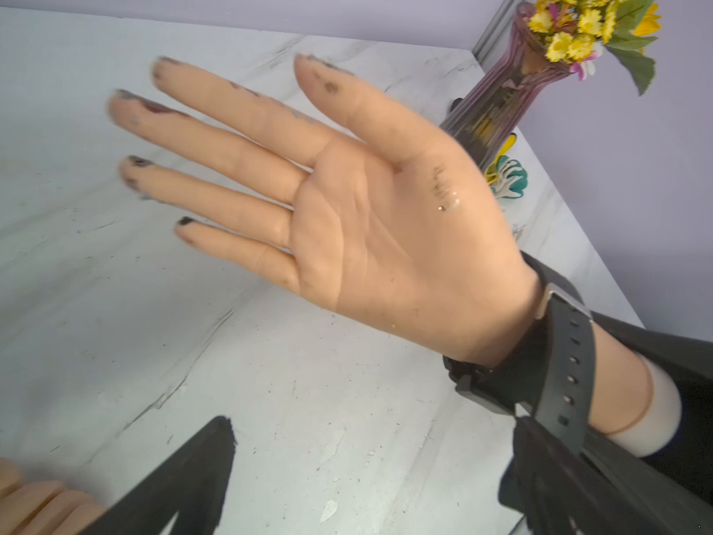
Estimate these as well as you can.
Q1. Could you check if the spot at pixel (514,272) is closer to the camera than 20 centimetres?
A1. yes

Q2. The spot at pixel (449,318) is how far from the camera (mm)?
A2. about 126 millimetres

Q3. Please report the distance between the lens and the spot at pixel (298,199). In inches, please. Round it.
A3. about 5 inches

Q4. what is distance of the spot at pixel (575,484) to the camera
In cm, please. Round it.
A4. about 7 centimetres

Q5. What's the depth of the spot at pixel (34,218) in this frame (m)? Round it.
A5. about 0.29 metres

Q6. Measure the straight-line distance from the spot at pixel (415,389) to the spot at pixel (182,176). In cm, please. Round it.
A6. about 31 centimetres

